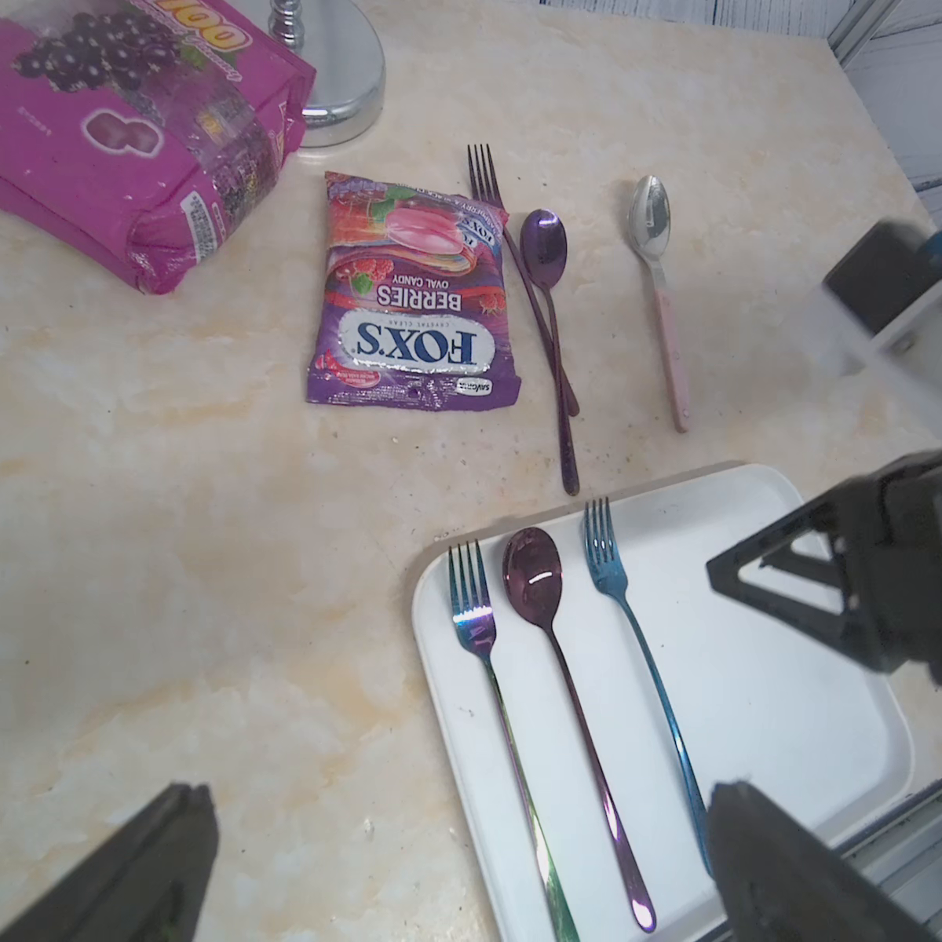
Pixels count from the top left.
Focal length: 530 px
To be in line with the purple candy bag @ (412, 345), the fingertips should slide 1.4 cm left.
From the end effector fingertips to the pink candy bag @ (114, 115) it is 32.3 cm.
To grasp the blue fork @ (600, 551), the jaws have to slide right.
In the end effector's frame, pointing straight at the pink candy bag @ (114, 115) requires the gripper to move up.
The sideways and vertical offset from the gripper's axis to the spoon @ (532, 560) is 5.4 cm right and 8.1 cm down.
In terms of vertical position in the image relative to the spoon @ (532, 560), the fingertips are further down.
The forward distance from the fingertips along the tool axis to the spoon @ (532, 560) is 18.6 cm.
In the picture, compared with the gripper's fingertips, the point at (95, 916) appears lower.
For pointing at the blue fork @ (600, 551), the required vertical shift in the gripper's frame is down.
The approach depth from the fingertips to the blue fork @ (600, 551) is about 21.5 cm.
